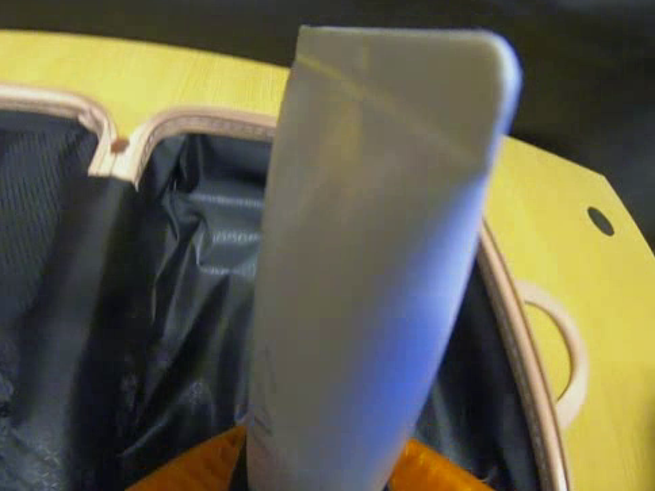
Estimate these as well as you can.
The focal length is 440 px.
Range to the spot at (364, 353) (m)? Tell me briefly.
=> The spot at (364, 353) appears at a camera distance of 0.063m.
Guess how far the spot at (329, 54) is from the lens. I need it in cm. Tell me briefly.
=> The z-distance from the camera to the spot at (329, 54) is 5.9cm.
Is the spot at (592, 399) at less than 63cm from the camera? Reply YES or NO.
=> YES
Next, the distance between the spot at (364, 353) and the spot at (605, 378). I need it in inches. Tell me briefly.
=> Between the spot at (364, 353) and the spot at (605, 378), the distance is 15.2in.
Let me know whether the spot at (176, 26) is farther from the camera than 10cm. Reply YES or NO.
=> YES
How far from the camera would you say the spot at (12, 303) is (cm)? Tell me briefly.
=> From the lens, the spot at (12, 303) is about 13.1cm away.
